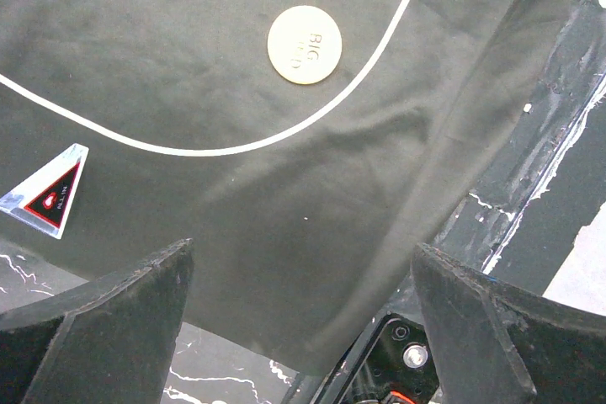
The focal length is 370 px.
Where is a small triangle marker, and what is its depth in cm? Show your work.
Pixel: (37, 202)
Endpoints: (25, 223), (60, 153)
Size in the image = √((60 − 25)² + (223 − 153)²) = 78 px
Physical size ≈ 5.1 cm
Depth = focal length × physical size / size in the image = 370 × 5.1 / 78 = 24.2 cm
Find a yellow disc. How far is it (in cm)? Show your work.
Pixel: (305, 34)
Endpoints: (268, 45), (341, 45)
Size in the image = 341 − 268 = 73 px
Physical size ≈ 5.0 cm
Depth = focal length × physical size / size in the image = 370 × 5.0 / 73 = 25.3 cm
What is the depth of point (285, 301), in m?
0.285
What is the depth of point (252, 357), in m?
0.294
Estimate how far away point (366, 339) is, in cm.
29.9
